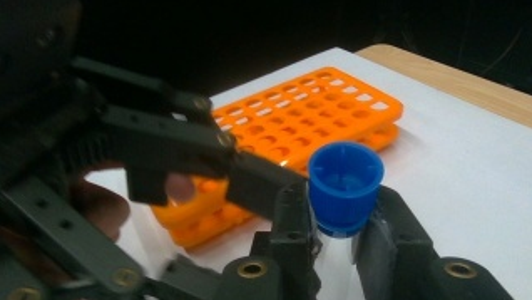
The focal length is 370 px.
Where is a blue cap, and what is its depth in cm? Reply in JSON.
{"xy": [345, 163], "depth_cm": 7.2}
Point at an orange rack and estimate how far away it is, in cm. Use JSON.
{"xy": [322, 108], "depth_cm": 35.5}
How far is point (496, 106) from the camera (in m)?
0.444
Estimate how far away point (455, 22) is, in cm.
138.7
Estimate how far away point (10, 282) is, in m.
0.096
